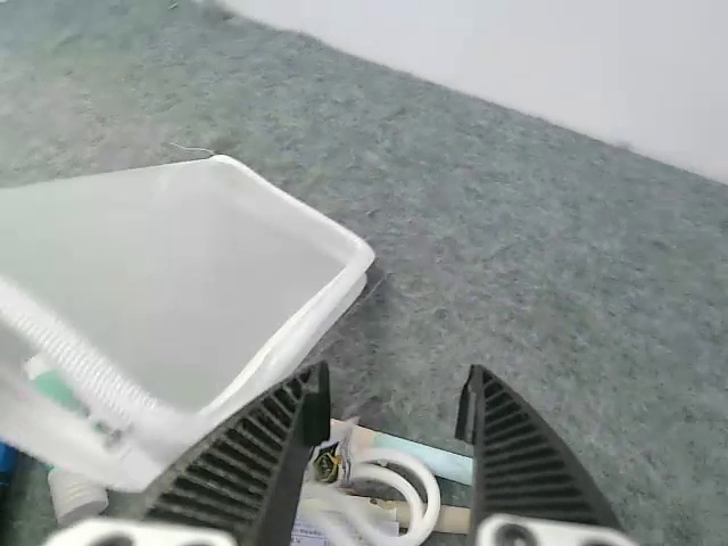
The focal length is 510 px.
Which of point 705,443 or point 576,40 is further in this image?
point 576,40

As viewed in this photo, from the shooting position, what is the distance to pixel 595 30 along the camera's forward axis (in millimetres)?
421

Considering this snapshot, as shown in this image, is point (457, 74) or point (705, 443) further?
point (457, 74)

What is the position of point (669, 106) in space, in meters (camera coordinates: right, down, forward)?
(0.250, -0.142, 0.437)

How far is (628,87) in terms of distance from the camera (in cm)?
44.0

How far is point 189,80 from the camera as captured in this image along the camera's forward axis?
47.0 cm

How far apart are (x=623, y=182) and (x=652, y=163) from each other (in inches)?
1.57

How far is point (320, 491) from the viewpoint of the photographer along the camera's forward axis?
236mm

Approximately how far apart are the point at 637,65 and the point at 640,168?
0.09 meters

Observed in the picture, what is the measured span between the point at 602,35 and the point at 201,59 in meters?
0.36

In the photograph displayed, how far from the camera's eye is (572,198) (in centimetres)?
41.1

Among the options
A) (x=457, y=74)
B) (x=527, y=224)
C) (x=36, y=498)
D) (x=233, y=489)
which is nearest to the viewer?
(x=233, y=489)

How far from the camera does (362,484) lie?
24.2 centimetres

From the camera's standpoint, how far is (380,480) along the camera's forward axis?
0.24 m

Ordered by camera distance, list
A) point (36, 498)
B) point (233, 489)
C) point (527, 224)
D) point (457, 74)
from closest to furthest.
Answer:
point (233, 489)
point (36, 498)
point (527, 224)
point (457, 74)

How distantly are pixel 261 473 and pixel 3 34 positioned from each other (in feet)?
1.93

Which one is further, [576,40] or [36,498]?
[576,40]

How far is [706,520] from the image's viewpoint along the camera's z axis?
0.873ft

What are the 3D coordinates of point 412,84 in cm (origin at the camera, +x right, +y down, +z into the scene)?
(3.5, -17.8, 48.4)

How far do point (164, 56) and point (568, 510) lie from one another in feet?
1.73

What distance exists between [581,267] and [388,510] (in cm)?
22.6

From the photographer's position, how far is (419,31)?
1.612ft

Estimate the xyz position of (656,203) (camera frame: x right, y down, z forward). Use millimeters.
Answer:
(226, -57, 414)
